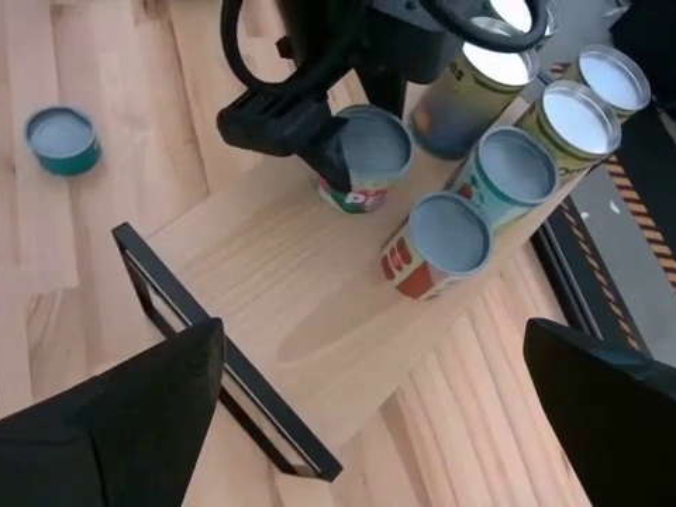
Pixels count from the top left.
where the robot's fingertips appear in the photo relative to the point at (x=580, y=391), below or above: Above.
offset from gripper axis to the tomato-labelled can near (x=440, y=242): Right 5.9 cm, down 4.6 cm.
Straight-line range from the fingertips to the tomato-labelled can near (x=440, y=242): 21.7 cm.
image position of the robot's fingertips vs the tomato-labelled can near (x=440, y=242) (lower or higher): Lower.
